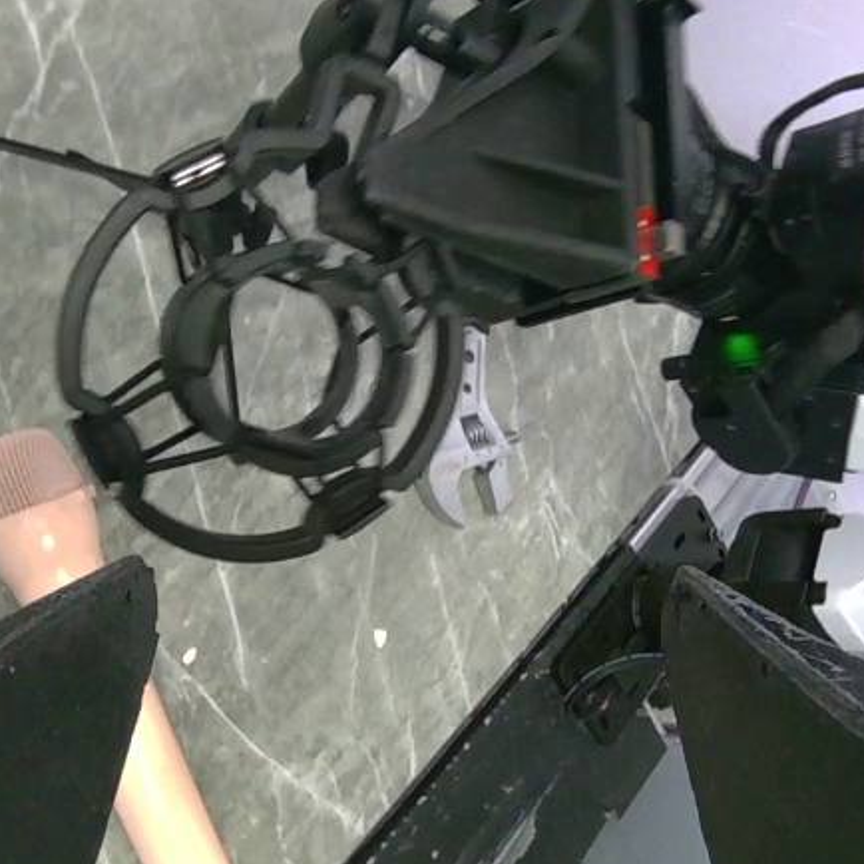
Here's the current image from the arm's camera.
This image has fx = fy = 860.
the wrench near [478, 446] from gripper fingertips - 14.3 inches
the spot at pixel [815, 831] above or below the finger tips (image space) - below
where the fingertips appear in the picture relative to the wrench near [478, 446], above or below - below
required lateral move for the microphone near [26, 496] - left
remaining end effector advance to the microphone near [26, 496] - 4.6 inches
